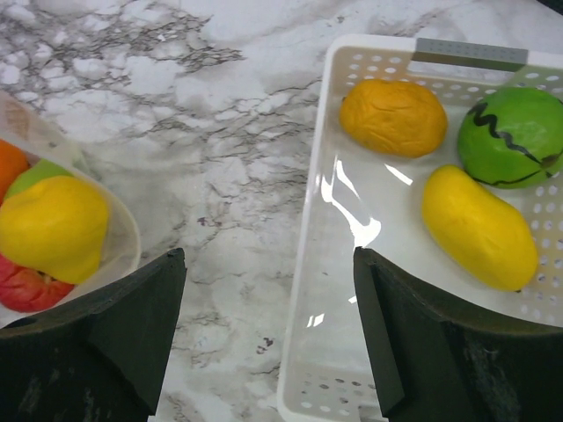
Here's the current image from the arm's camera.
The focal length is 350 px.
Operator: Report the depth value at point <310, 186>. Use centimetres.
Robot: 25.5 cm.
Operator: Report the depth value at point <115, 244>. Use centimetres.
Robot: 27.9 cm.
Operator: Report the depth value at point <101, 268>. Use centimetres.
Robot: 28.2 cm.
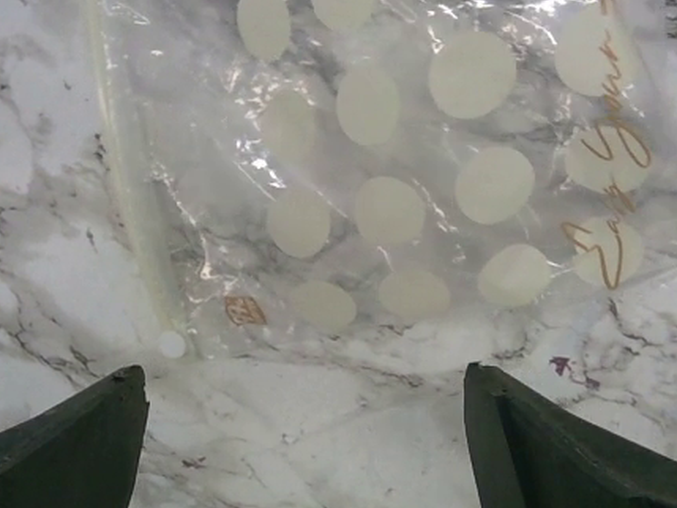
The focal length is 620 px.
Operator: Report the depth value at point <128, 422>. Use centimetres.
Robot: 13.3 cm.
Operator: Report the depth value at point <317, 461>. Use centimetres.
Robot: 31.7 cm.
Operator: Report the depth value at point <349, 377>. Use centimetres.
Robot: 31.2 cm.
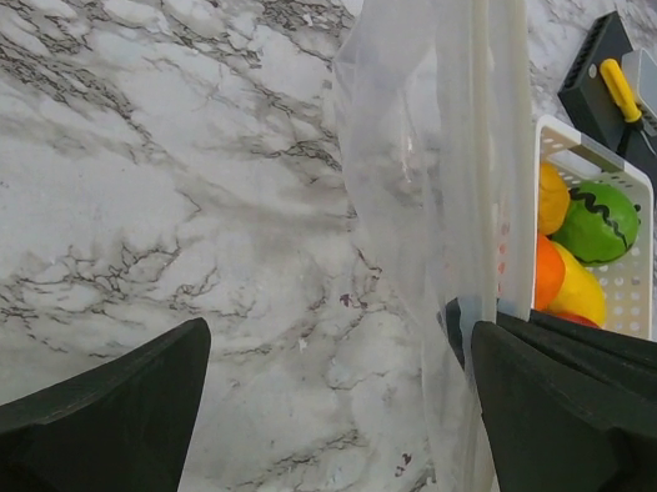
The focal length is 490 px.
Operator: Report the depth value at point <386, 476>. Use centimetres.
Robot: 35.4 cm.
Operator: Report the depth value at point <575, 108>. Use centimetres.
Robot: 53.5 cm.
Operator: Report the depth value at point <128, 159>. Use centimetres.
Robot: 27.2 cm.
